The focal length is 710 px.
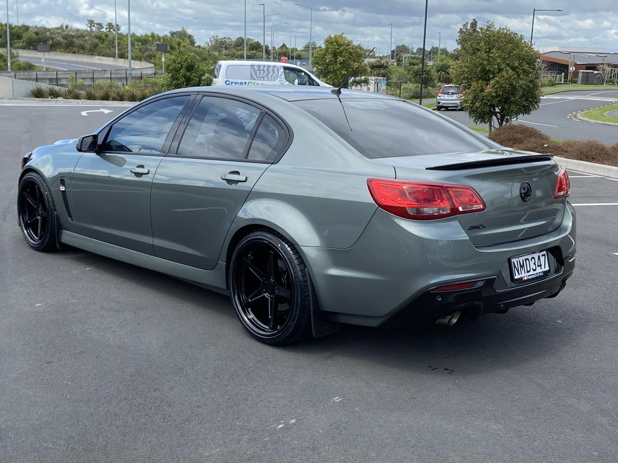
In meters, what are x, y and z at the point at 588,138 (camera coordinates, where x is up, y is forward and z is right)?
(3.09, 23.67, 9.31)

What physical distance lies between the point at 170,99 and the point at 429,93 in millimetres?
59509

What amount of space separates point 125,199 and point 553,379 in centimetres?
338

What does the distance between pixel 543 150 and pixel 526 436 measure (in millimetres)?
13652

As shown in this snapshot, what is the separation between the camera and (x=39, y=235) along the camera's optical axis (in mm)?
6727

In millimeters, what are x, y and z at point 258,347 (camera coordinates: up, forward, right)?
(-736, 4527, -324)

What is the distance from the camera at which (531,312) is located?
5.26 m

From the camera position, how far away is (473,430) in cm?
340

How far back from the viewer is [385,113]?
4980 mm

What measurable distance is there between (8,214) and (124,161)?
3746mm

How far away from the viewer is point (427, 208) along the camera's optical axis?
382 centimetres

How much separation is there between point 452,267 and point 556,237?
0.95m

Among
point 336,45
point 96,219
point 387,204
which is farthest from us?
point 336,45

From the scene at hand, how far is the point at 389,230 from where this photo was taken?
3.87m

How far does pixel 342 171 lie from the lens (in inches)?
163

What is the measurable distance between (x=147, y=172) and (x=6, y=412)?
223cm

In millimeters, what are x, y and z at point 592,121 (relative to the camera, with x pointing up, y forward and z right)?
(5019, 32375, 12905)

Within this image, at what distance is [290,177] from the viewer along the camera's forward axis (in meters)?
4.35

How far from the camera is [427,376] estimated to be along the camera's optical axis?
4066 mm

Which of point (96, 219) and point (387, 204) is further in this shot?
point (96, 219)

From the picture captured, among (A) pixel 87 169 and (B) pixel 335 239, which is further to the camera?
(A) pixel 87 169

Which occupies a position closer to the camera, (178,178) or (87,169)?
(178,178)

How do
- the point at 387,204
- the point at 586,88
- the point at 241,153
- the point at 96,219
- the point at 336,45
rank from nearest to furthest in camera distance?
the point at 387,204 → the point at 241,153 → the point at 96,219 → the point at 336,45 → the point at 586,88
